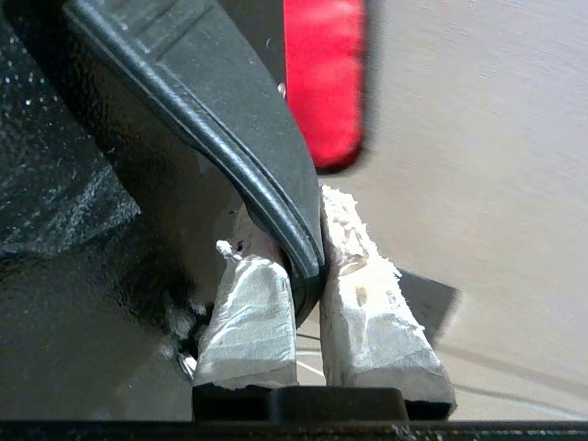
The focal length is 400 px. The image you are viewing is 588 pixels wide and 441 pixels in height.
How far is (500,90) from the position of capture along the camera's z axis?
0.806 feet

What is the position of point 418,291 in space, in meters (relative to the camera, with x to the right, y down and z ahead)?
(0.127, 0.074, 0.416)

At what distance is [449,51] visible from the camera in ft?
0.790

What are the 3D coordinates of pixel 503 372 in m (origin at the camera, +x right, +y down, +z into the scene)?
(0.233, 0.170, 0.455)

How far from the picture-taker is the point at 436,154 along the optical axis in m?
0.294

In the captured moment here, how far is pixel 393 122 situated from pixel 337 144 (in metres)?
0.048

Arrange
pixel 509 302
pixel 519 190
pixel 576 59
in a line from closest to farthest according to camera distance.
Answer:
1. pixel 576 59
2. pixel 519 190
3. pixel 509 302

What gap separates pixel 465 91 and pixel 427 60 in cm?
3.1

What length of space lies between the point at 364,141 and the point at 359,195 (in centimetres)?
5.8

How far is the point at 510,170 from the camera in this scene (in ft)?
0.920

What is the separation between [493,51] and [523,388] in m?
0.392

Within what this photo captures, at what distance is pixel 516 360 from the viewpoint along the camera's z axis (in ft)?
1.412

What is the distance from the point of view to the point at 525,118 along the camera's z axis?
252 millimetres

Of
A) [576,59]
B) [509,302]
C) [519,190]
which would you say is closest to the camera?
[576,59]

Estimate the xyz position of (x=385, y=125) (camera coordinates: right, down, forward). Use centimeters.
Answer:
(6.6, -6.9, 29.2)

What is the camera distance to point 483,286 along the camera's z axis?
0.372 m

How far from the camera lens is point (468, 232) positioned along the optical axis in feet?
1.095

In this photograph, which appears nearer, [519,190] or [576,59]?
[576,59]

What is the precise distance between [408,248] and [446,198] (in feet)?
0.243

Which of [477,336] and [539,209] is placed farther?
[477,336]

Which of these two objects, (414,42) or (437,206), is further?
(437,206)

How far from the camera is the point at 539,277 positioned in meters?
0.339
